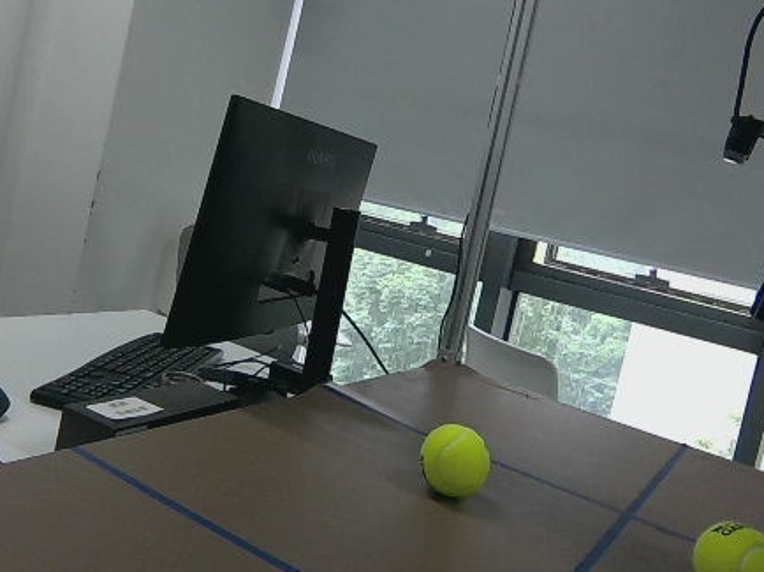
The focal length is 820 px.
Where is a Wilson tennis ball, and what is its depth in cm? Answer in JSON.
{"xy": [455, 453], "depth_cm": 77.5}
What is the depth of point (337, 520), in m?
0.686
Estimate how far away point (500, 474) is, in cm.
89.0
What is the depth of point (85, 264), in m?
2.173
